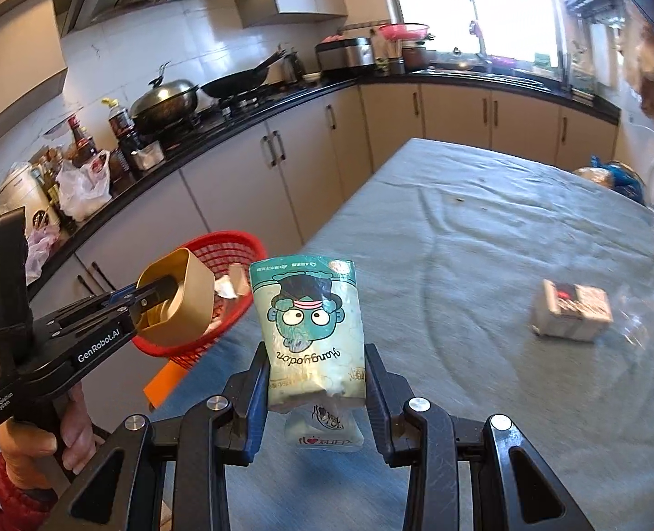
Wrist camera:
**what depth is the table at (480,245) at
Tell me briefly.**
Approximately 28.3 centimeters.

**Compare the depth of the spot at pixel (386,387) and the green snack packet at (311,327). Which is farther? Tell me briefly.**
It's the green snack packet at (311,327).

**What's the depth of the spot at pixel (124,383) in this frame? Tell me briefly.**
I'd say 65.9 centimeters.

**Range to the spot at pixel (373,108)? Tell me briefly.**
139.1 centimeters, roughly.

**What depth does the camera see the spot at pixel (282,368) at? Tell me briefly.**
Somewhere near 9.8 centimeters.

